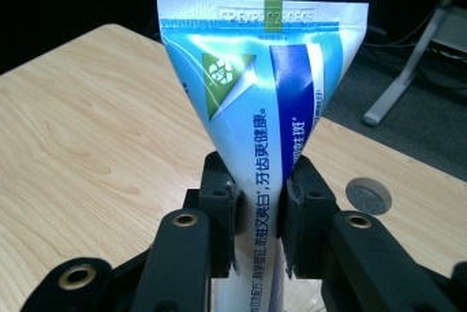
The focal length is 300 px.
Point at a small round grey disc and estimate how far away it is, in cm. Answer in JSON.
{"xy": [368, 197], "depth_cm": 32.9}
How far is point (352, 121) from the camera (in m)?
1.332
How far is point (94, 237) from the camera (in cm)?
29.9
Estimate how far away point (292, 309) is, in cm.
25.7
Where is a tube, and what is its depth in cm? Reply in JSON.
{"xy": [262, 117], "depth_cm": 7.9}
